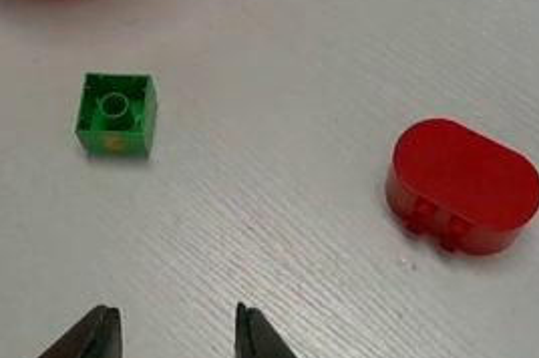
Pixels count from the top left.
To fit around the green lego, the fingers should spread 36 millimetres.
